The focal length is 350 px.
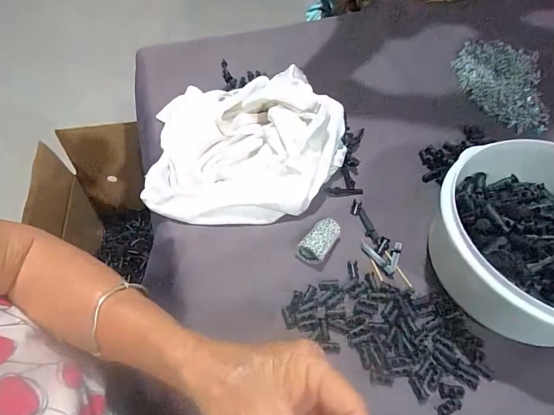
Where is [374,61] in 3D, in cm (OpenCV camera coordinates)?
(13.3, -19.9, 48.3)

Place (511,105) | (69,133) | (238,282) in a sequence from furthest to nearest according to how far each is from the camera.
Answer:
1. (69,133)
2. (511,105)
3. (238,282)

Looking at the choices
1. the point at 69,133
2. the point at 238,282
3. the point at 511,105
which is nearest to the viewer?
the point at 238,282

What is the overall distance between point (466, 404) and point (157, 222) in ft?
0.986

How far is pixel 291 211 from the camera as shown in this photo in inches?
13.35

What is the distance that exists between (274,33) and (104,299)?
1.488ft

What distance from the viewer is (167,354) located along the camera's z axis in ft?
0.745

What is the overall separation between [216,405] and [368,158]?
0.288 m

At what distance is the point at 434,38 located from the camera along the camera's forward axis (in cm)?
50.7

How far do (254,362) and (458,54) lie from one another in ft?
1.568

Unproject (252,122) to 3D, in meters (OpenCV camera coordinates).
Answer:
(-0.026, -0.091, 0.380)

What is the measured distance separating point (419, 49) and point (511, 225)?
33.6cm

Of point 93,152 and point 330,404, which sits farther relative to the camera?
point 93,152

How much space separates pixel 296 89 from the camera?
367mm

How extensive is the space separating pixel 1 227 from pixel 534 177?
1.452ft

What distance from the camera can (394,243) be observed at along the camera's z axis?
1.069 feet

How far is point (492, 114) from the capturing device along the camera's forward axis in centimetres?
41.7

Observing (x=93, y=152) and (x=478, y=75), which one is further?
(x=93, y=152)

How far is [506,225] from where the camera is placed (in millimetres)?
256

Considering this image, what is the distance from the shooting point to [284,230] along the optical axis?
33.9 centimetres

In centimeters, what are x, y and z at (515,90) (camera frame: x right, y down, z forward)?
(28.9, -14.2, 43.1)

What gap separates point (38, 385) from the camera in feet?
0.753

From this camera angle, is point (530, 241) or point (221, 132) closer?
point (530, 241)
